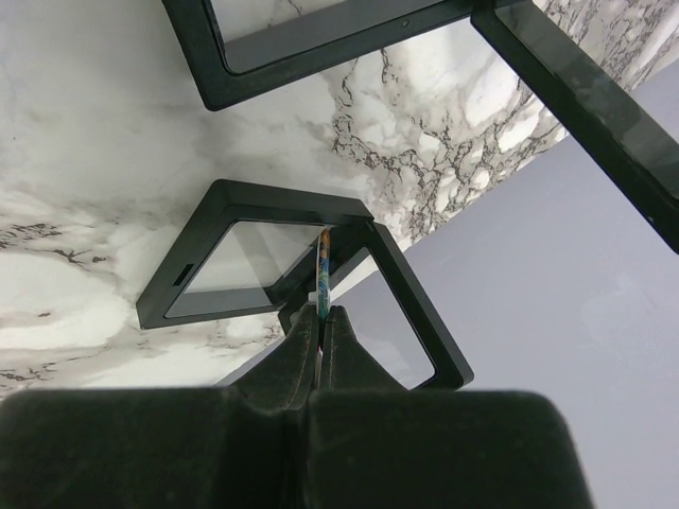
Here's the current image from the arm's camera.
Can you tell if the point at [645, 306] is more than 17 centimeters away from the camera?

Yes

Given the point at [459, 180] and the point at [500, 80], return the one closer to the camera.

The point at [500, 80]

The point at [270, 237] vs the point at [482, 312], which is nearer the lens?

The point at [270, 237]

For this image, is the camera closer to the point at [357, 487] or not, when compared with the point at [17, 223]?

Yes

